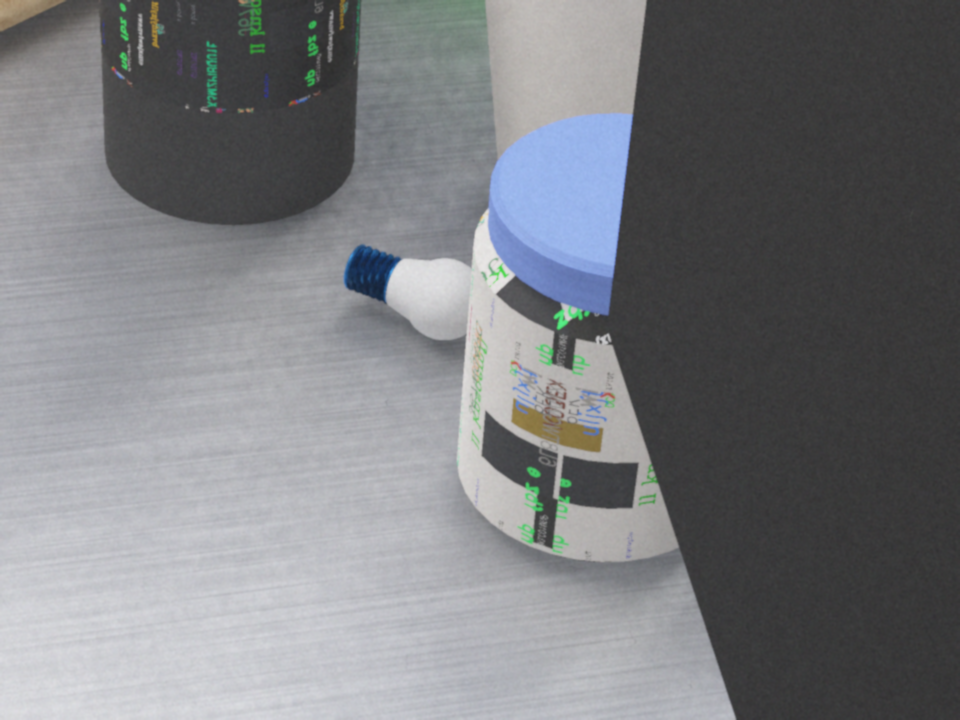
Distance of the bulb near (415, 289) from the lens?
Around 73.9 centimetres.
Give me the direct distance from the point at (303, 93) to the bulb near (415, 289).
Around 7.0 centimetres.
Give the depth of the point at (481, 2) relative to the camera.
Around 88.7 centimetres.
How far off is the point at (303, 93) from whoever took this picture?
Around 76.5 centimetres.
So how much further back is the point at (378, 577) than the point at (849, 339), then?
Around 28.9 centimetres.
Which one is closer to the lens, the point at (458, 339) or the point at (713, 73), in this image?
The point at (713, 73).
